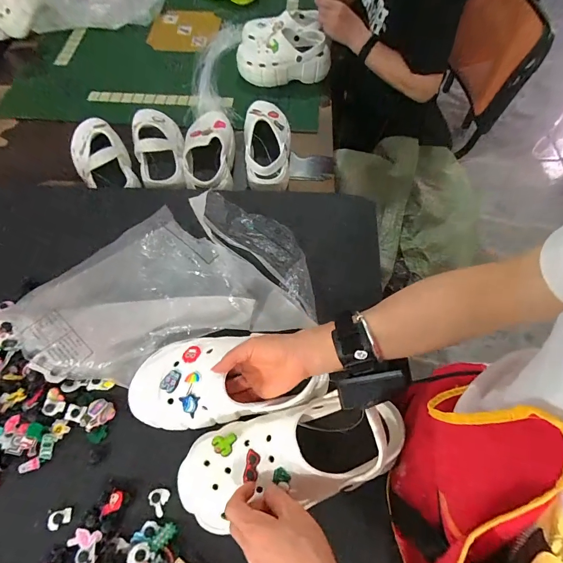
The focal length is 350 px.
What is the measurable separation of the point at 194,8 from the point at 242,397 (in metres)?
1.39

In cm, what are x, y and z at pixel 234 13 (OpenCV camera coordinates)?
(-16.1, -91.8, 120.4)

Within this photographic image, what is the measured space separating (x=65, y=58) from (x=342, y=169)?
942 millimetres

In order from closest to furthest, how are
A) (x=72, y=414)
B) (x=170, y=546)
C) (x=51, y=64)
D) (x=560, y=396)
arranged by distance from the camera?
1. (x=560, y=396)
2. (x=170, y=546)
3. (x=72, y=414)
4. (x=51, y=64)

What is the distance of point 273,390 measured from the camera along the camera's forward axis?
1.338 ft

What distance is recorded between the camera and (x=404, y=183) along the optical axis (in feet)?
2.98

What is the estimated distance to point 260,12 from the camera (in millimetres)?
1202

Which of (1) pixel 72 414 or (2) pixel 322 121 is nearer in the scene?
(1) pixel 72 414

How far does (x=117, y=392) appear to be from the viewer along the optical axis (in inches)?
19.50

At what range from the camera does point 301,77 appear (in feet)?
3.25

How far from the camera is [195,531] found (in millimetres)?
424

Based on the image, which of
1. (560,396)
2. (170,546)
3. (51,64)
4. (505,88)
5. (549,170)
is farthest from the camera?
(549,170)

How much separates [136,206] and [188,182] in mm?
119

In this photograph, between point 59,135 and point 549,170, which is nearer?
point 59,135

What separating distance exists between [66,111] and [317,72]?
71.1 cm

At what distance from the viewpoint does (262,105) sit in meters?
0.83

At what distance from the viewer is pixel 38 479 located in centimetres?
45.1

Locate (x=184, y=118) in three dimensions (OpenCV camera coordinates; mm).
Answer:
(-253, -424, 915)

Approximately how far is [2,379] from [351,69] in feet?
3.59

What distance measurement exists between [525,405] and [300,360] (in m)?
0.22

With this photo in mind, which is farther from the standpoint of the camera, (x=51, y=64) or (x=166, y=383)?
(x=51, y=64)

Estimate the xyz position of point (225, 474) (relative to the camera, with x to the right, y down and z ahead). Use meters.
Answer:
(-0.062, 0.213, 0.389)

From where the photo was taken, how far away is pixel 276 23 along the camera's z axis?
98.6 centimetres
